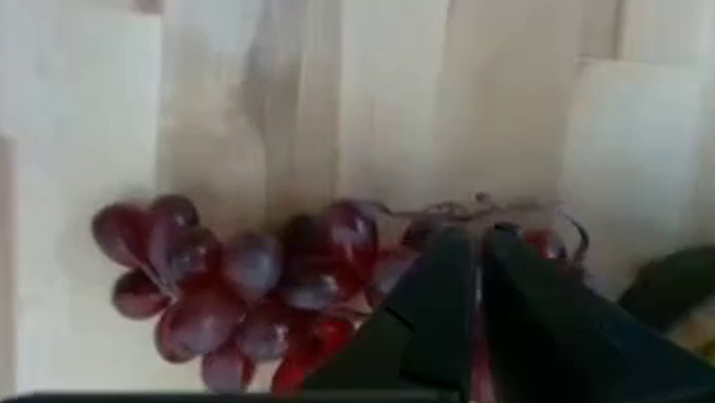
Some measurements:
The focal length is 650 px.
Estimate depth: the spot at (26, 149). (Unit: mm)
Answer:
218
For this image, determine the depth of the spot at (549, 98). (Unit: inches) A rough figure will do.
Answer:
8
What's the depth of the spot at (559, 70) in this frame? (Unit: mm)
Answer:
209
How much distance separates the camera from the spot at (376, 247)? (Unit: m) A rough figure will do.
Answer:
0.20
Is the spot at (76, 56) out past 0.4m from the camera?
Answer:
no
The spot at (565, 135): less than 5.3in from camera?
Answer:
no
